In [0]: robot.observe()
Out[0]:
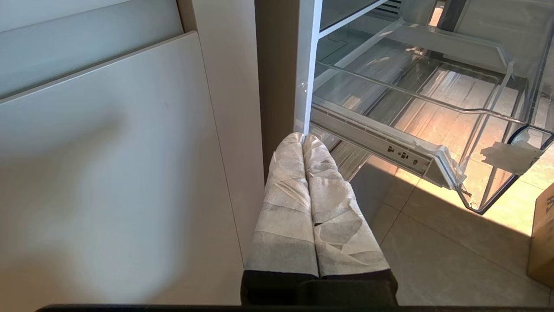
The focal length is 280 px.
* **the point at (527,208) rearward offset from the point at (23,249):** 106 centimetres
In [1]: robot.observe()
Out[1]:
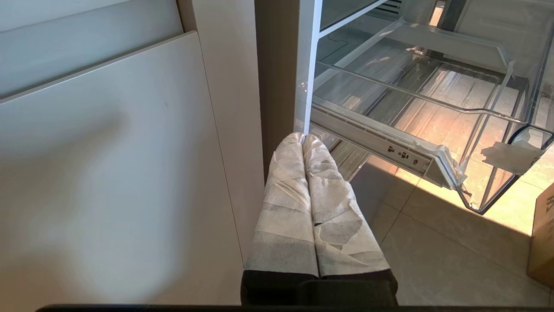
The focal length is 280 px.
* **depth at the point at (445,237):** 114 centimetres
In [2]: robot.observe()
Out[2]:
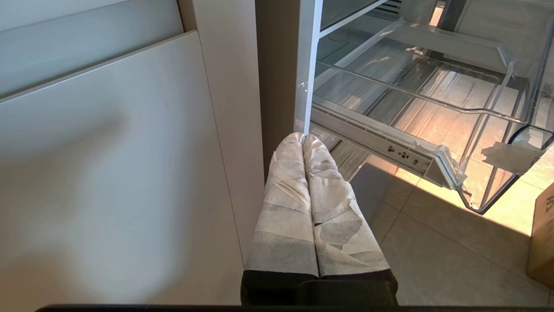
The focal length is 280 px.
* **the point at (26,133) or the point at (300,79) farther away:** The point at (300,79)
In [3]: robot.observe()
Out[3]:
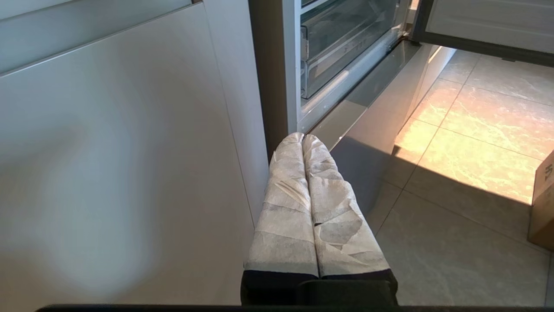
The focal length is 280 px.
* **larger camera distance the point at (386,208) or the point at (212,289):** The point at (386,208)
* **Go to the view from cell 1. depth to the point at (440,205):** 124 centimetres
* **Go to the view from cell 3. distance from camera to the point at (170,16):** 24 centimetres
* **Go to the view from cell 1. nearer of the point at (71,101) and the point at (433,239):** The point at (71,101)
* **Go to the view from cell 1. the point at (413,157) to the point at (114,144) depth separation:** 18 centimetres
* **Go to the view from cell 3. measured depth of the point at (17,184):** 20 centimetres
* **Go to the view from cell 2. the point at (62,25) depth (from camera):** 14 centimetres
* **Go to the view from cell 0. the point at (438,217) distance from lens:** 120 centimetres
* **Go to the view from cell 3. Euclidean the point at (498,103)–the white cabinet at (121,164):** 195 centimetres
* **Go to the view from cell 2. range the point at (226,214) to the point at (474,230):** 123 centimetres
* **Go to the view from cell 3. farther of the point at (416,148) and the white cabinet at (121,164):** The point at (416,148)
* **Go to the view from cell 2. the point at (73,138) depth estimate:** 16 centimetres
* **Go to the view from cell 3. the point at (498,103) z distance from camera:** 158 centimetres
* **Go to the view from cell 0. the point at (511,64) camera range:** 58 centimetres
